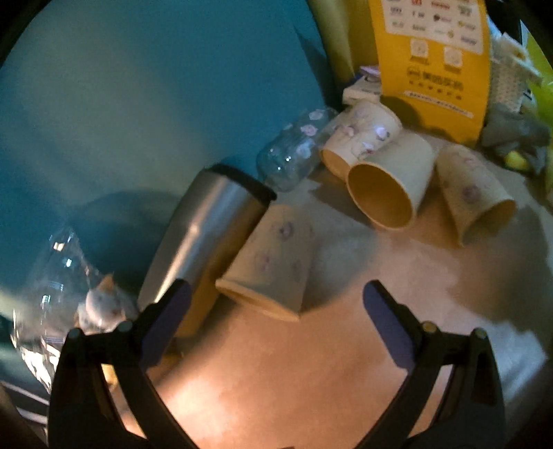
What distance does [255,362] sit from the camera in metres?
0.167

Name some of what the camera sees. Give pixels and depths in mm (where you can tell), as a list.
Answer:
- steel tumbler (204, 235): 167 mm
- clear bottle (297, 149)

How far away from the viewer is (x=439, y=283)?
144 mm

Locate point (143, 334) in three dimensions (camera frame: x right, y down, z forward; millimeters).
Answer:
(-51, 42, 62)

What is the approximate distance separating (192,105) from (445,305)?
296mm

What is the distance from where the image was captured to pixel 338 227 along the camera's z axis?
21.2 centimetres

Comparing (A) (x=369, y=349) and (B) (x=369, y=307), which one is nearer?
(B) (x=369, y=307)

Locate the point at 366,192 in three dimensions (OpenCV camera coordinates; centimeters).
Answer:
(9.1, -3.3, 19.9)

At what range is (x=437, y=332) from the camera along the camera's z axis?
2.34 inches

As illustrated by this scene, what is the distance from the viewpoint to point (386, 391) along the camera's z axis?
11.6 cm

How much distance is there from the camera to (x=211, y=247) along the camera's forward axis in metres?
0.169

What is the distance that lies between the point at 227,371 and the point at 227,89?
28.0cm

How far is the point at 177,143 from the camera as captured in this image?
18.2 cm

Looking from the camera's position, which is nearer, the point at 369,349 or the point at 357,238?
the point at 369,349

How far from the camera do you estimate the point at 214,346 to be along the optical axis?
186 mm

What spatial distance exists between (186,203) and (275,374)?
0.177 m

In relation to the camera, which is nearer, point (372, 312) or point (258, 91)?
point (372, 312)

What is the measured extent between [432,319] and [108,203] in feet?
1.043
